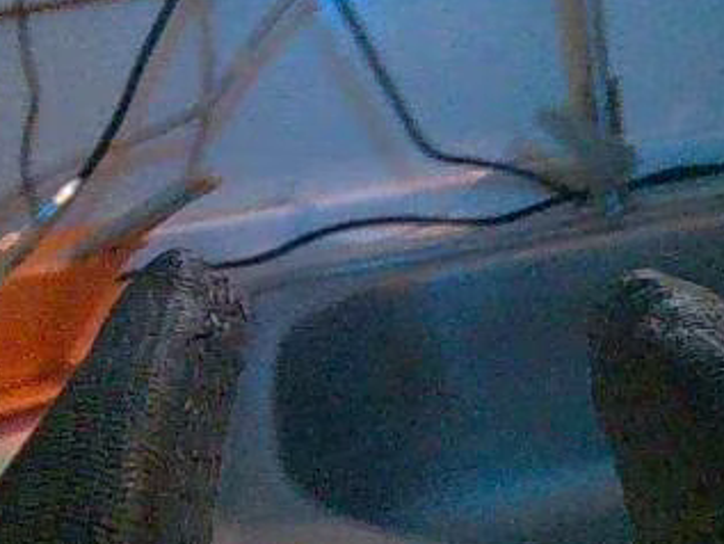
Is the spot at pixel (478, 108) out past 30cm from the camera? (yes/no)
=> yes
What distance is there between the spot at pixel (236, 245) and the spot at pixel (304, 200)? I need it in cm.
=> 5.7cm
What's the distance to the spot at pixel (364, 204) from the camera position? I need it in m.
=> 0.636m
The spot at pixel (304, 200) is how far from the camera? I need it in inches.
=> 25.1in
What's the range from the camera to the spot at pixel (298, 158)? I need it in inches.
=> 24.8in
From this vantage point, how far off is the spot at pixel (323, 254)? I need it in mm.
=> 608mm
